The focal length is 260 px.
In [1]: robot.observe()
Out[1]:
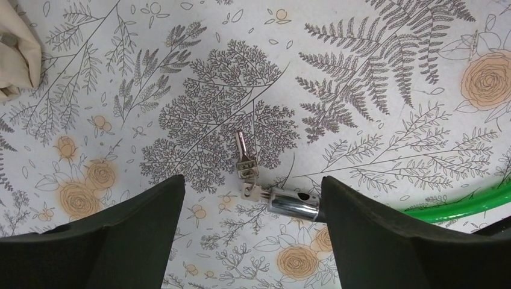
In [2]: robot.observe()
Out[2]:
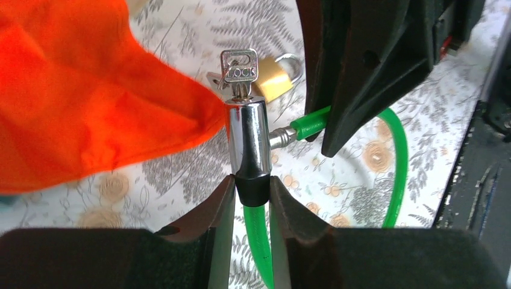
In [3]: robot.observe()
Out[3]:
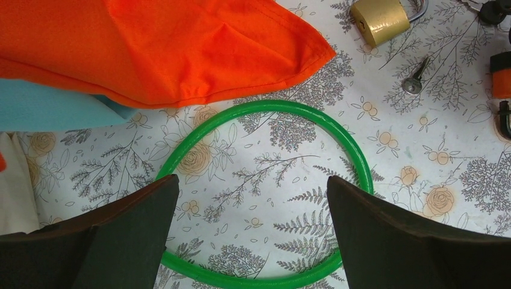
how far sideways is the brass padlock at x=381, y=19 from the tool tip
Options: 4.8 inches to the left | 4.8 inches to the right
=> 4.8 inches to the right
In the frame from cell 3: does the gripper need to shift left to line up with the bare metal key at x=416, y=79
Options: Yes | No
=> No
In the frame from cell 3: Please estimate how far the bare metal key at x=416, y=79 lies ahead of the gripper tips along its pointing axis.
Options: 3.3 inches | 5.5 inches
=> 5.5 inches
